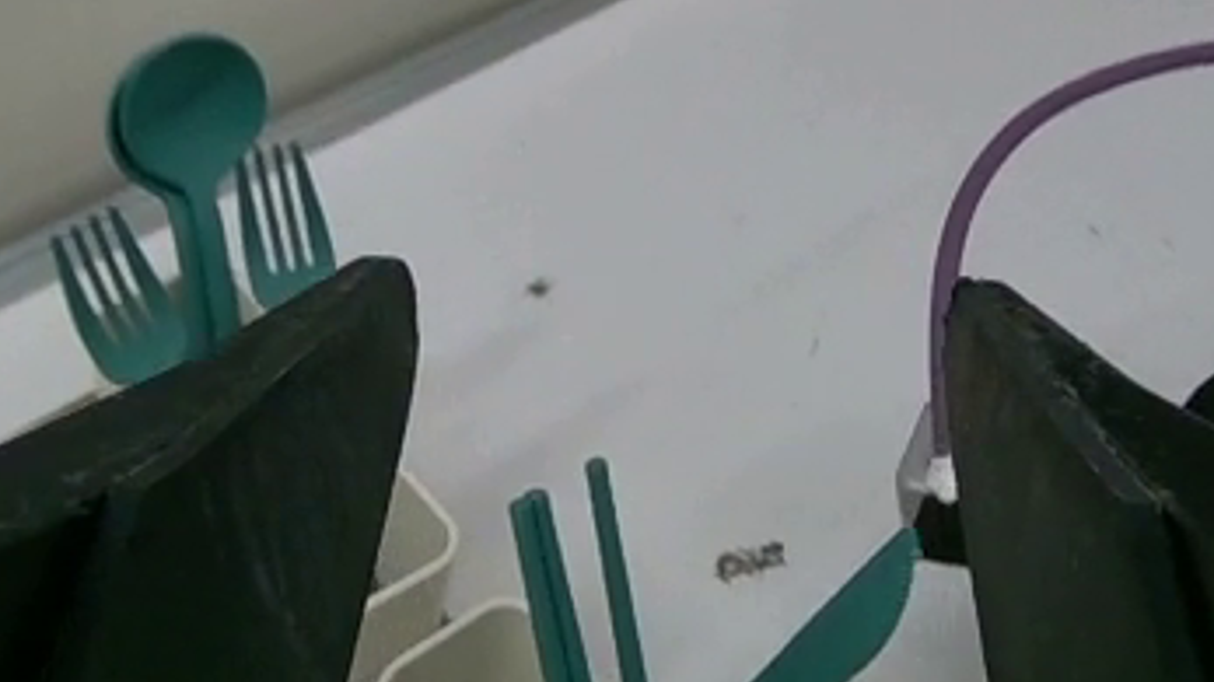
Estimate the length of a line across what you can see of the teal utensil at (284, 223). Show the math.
Physical size ≈ 2.2 cm
Edges: (242, 232), (324, 215)
Size in the image = sqrt((324 - 242)^2 + (232 - 215)^2) = 84 px
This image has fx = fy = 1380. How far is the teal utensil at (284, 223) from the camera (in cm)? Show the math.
Depth = focal length * physical size / size in the image = 1380 * 2.2 / 84 = 36.1 cm
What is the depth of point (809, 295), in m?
0.647
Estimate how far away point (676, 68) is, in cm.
76.4
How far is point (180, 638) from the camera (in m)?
0.090
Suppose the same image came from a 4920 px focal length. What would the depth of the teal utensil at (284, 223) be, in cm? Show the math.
Depth = focal length * physical size / size in the image = 4920 * 2.2 / 84 = 128.9 cm
